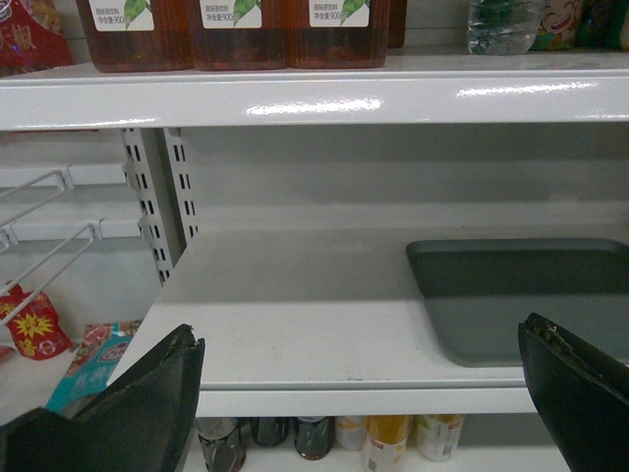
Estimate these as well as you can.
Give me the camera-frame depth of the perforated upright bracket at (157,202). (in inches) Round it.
26 inches
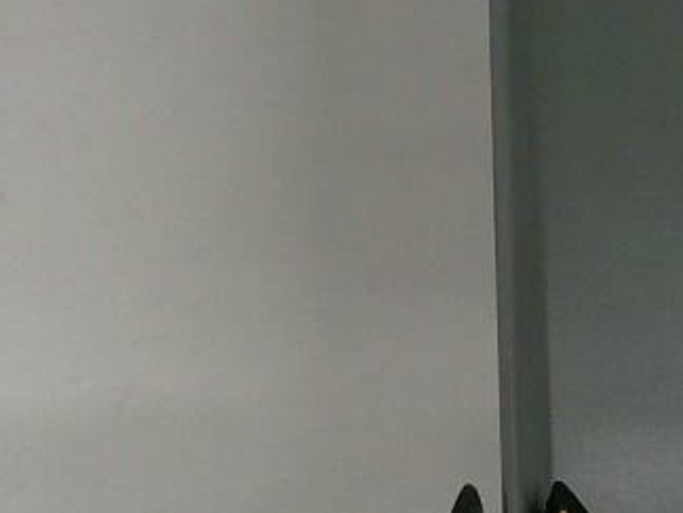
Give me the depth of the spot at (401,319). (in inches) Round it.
10 inches
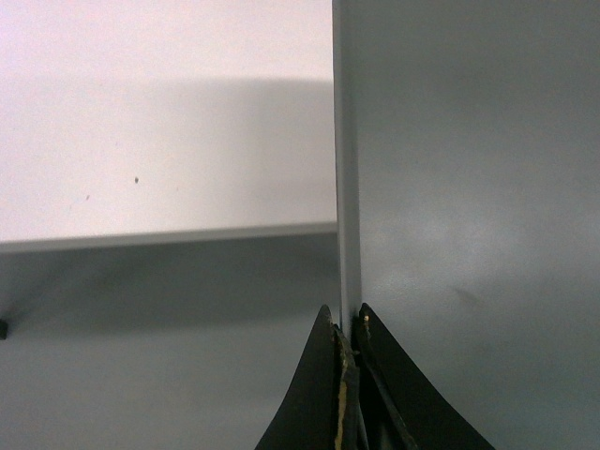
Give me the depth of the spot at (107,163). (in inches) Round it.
10 inches
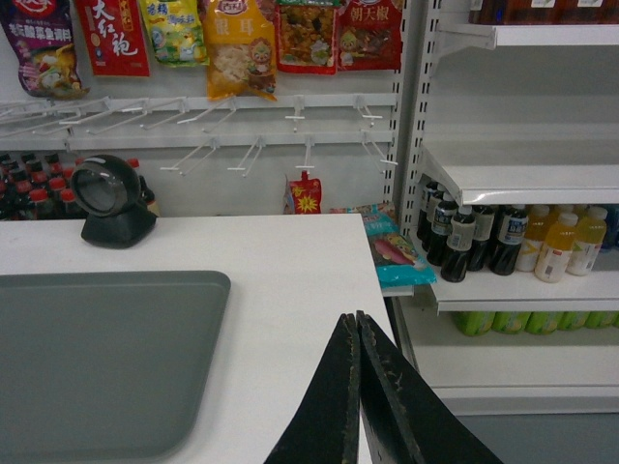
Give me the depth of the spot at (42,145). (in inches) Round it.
41 inches
